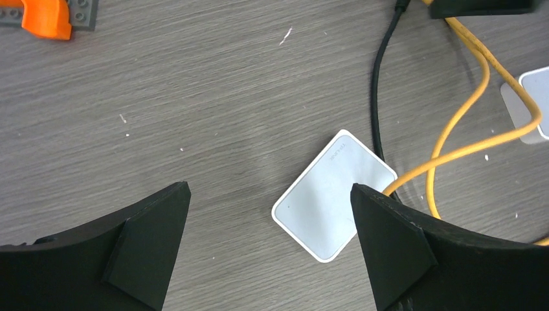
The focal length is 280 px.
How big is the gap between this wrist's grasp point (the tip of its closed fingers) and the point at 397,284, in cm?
7.5

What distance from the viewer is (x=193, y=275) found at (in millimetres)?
256

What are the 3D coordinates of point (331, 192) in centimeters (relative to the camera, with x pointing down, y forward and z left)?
(3.1, 24.4, -4.9)

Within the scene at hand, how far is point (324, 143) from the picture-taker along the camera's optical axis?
0.278 metres

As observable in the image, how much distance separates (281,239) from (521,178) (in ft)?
0.818

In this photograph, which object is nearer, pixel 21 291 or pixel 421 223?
pixel 21 291

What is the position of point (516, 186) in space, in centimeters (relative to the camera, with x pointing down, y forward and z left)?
(3.0, 27.7, -24.3)

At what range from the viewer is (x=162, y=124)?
10.90 inches

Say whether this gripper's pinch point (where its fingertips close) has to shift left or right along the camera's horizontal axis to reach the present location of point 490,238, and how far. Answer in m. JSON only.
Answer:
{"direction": "right", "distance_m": 0.064}

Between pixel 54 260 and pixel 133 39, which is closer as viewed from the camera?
pixel 54 260

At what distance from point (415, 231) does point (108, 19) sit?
1.133 feet

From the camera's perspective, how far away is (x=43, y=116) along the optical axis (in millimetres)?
275

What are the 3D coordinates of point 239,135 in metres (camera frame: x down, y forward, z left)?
(-0.021, 0.277, 0.035)

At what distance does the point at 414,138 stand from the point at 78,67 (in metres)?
0.351

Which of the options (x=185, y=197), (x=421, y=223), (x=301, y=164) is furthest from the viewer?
(x=301, y=164)

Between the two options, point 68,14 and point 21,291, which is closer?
point 21,291

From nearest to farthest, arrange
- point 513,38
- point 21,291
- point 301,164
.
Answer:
point 21,291 < point 301,164 < point 513,38

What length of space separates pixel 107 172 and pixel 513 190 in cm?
40.1

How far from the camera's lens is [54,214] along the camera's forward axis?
0.261 meters

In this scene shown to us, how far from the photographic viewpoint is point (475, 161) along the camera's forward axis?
0.280 metres

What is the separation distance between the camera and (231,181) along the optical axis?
0.886 feet

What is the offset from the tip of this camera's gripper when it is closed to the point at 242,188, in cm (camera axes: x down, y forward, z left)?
(1.3, 12.0, 2.8)

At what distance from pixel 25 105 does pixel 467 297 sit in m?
0.371

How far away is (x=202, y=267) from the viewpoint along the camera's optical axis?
0.257m

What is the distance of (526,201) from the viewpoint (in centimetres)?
27.5

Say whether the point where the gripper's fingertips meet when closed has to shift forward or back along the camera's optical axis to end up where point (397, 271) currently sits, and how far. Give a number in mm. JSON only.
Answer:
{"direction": "back", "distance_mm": 53}

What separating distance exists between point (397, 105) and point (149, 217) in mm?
263
